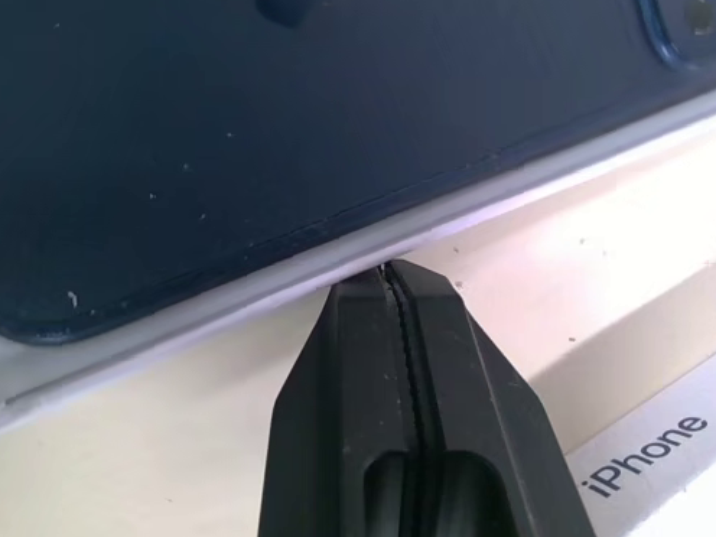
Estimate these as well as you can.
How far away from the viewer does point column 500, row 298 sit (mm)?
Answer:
about 134 millimetres
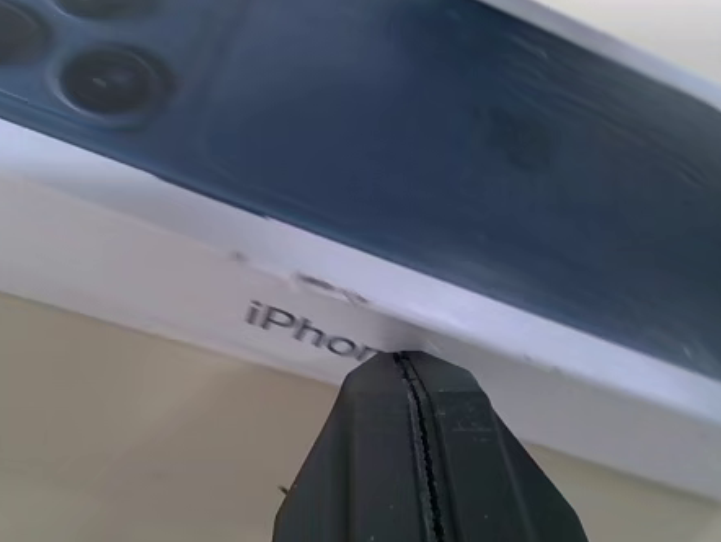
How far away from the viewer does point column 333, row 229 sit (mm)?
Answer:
about 94 millimetres
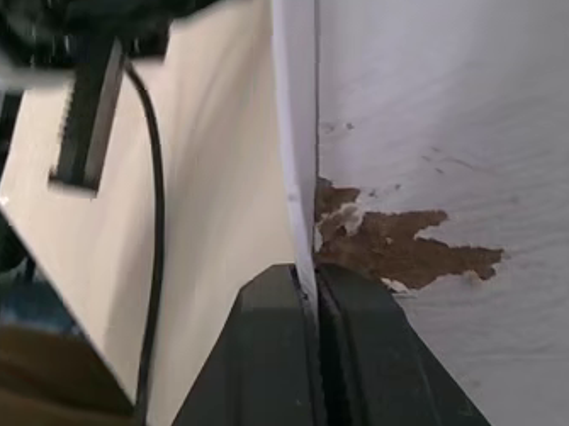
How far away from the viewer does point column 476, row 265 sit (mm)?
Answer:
about 110 millimetres
